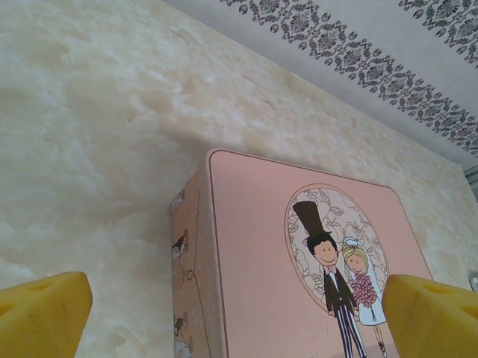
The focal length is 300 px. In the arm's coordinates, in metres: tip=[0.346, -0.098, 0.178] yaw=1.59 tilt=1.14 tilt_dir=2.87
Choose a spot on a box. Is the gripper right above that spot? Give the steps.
Box: at (261, 283)
Where the gripper would land: (117, 338)
Error right in the picture ~ 0.066 m
Error up in the picture ~ 0.029 m
Picture right, in the arm's axes = (cos(yaw), sin(yaw)) = (cos(1.59), sin(1.59)) = (-0.019, 1.000)
Picture up, in the arm's axes = (-sin(yaw), cos(yaw)) = (-1.000, -0.019)
Move = error right * picture right + error up * picture up = 0.066 * (-0.019, 1.000) + 0.029 * (-1.000, -0.019) = (-0.030, 0.065) m
Goal = tip + move = (0.346, -0.098) + (-0.030, 0.065) = (0.316, -0.033) m
Length of the move = sqrt((-0.030)**2 + 0.065**2) = 0.072 m
Lined up (within 0.02 m)? 0.072 >= 0.02, so no
